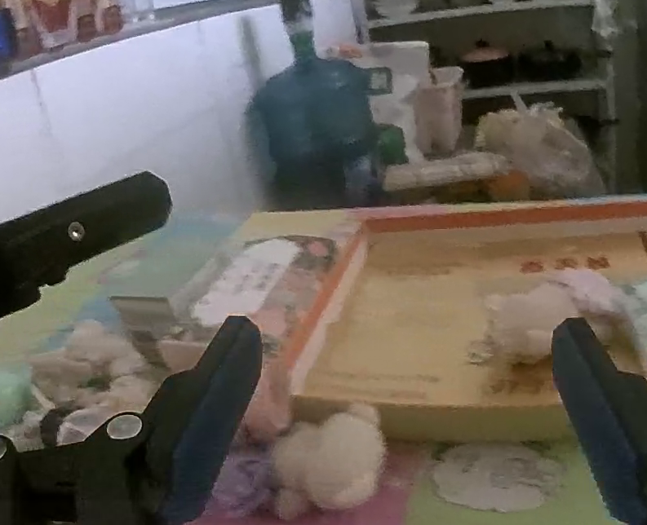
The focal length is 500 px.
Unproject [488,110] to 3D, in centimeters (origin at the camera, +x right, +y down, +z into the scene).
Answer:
(67.6, -62.6, 193.6)

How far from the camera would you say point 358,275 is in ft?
1.46

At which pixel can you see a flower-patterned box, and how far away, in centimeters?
[259, 278], 36.2 centimeters

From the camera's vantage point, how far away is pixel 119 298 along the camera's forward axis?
0.37 meters

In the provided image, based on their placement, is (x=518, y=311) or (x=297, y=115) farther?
(x=297, y=115)

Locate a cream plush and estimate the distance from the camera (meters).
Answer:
[524, 319], 0.278 meters

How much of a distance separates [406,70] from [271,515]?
4.341 feet

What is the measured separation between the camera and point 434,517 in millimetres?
229

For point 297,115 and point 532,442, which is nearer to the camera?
point 532,442

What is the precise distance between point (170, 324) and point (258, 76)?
93.5 cm

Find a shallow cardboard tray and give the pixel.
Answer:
[332,311]

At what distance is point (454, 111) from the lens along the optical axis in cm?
149.7

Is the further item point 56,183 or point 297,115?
point 297,115

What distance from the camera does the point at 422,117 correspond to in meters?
1.46

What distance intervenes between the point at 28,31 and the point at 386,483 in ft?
2.17

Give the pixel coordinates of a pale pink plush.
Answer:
[589, 286]

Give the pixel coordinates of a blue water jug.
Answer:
[316, 123]

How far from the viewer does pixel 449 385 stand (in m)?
0.30

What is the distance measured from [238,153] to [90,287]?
599 millimetres

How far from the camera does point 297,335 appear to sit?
33.5 centimetres

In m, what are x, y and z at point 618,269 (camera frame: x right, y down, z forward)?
(0.230, 0.011, 0.350)

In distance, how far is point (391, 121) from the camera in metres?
1.40
